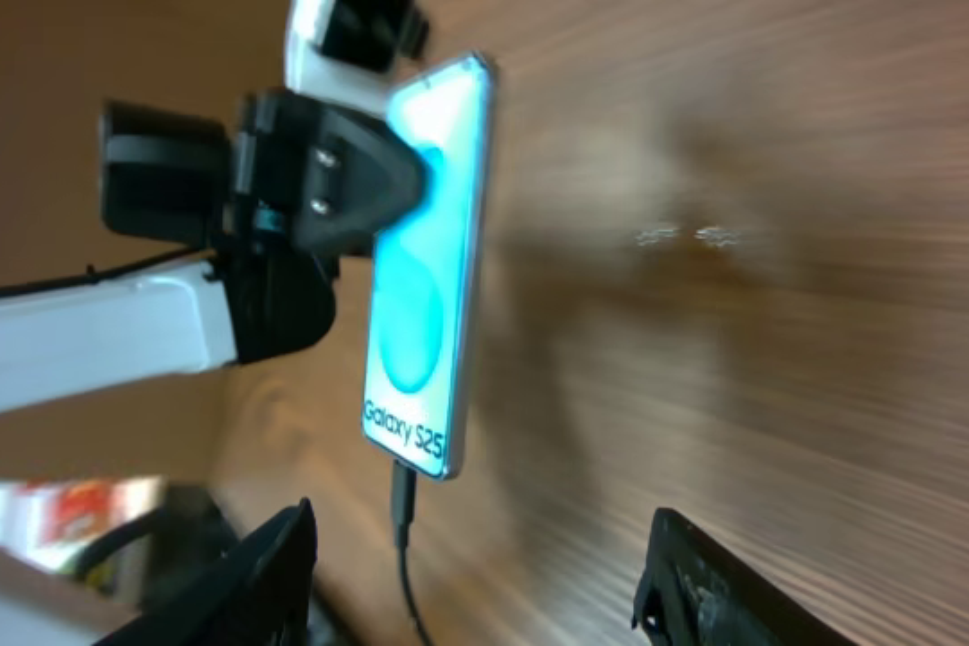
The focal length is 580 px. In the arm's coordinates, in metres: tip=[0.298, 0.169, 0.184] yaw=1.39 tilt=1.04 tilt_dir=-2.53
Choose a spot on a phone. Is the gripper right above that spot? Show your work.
Phone: at (440, 110)
Where the gripper would land: (891, 490)
Offset right in the image: about -0.072 m
Offset up in the image: about 0.129 m
Image right, in the arm's axes = (cos(yaw), sin(yaw)) = (cos(1.39), sin(1.39)) = (0.180, 0.984)
Image up, in the arm's axes = (-sin(yaw), cos(yaw)) = (-0.984, 0.180)
Move = offset right * image right + offset up * image up = -0.072 * (0.180, 0.984) + 0.129 * (-0.984, 0.180) = (-0.140, -0.048) m
Target = tip + move = (0.298, 0.169) + (-0.140, -0.048) = (0.158, 0.121) m
Distance to move = sqrt((-0.140)^2 + (-0.048)^2) = 0.148 m
Lined up (within 0.02 m)? 0.148 >= 0.02, so no
